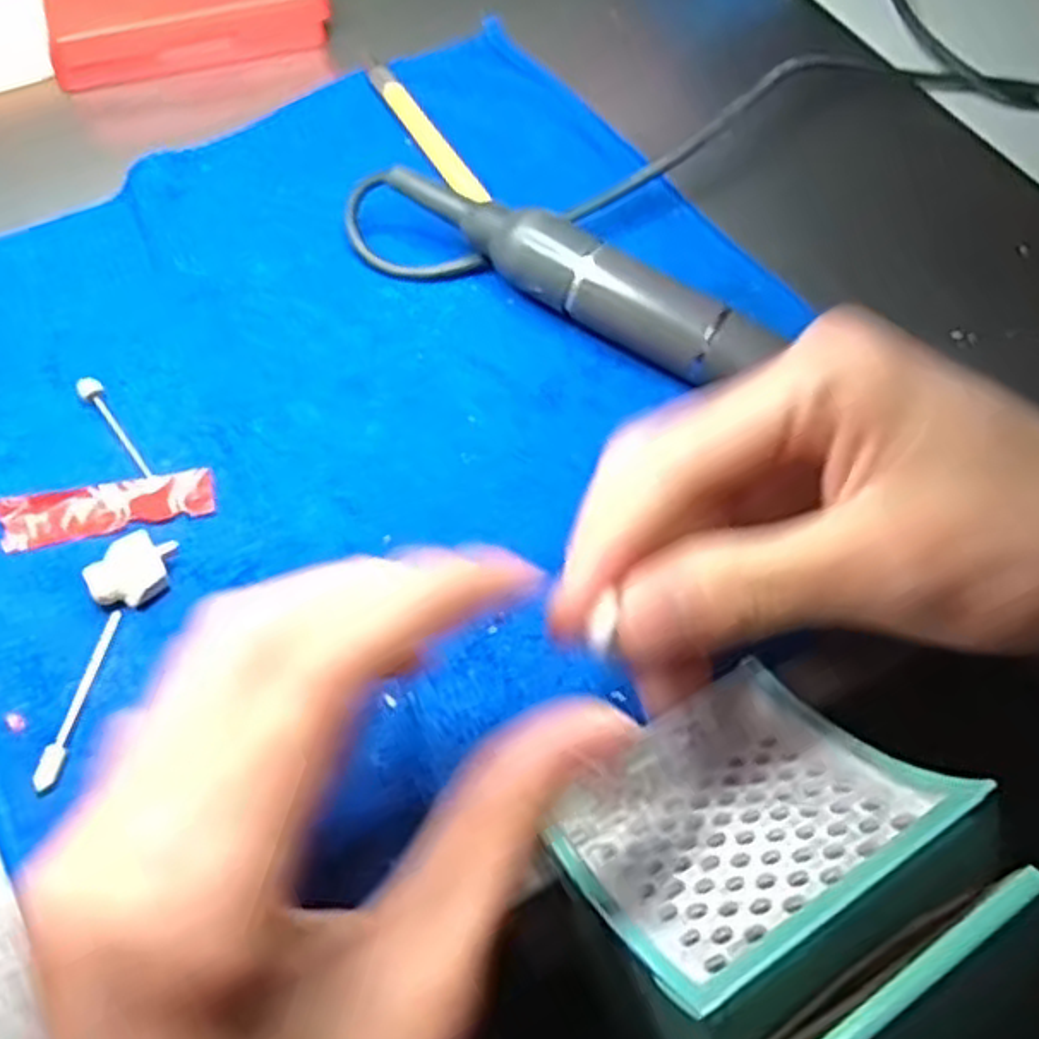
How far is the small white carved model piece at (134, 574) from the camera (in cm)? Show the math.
Endpoints: (82, 570), (168, 570)
Physical span ≈ 2.4 cm
Span in the image = 168 - 82 = 86 px
Focal length ≈ 1010 px
Depth = focal length × physical span / span in the image = 1010 × 2.4 / 86 = 28.2 cm
